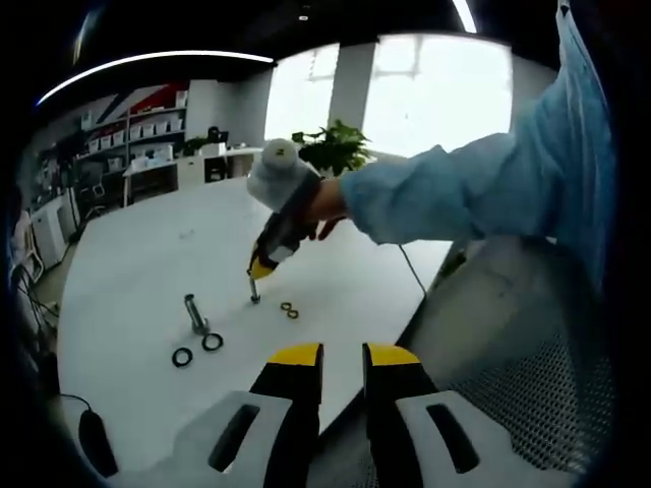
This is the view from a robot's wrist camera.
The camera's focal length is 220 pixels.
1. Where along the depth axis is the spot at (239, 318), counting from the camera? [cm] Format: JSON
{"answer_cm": 30.8}
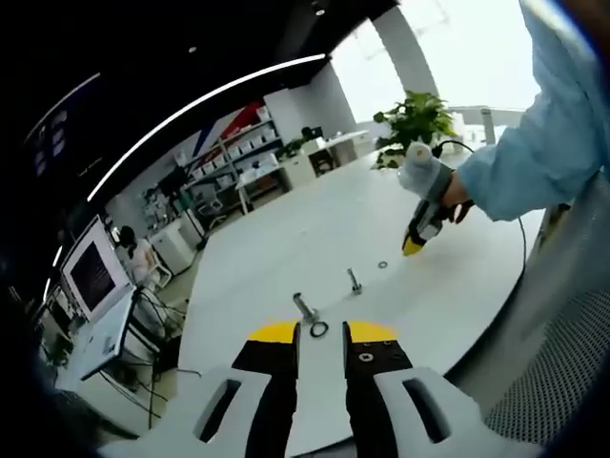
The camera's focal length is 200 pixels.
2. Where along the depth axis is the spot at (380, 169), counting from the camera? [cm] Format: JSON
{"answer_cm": 96.8}
